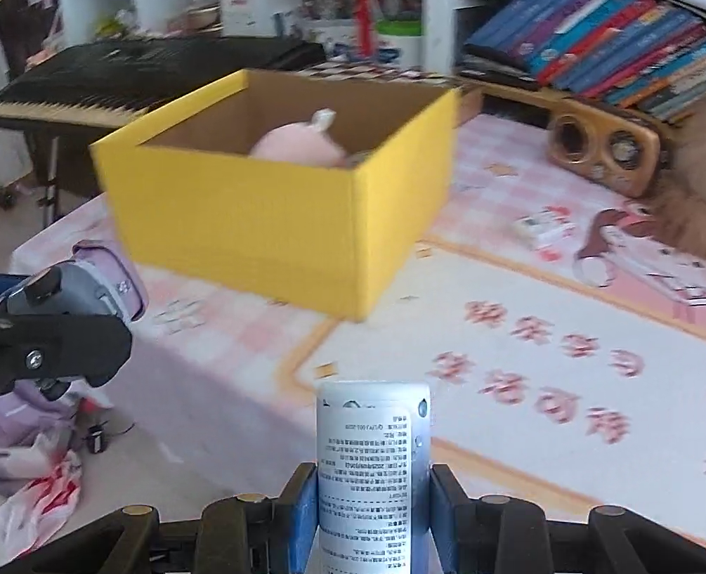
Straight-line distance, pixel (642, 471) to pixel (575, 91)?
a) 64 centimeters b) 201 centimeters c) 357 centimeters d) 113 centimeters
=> a
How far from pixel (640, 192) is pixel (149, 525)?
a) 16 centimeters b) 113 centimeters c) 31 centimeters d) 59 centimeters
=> d
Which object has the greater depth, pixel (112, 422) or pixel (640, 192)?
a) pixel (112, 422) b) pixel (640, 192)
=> a
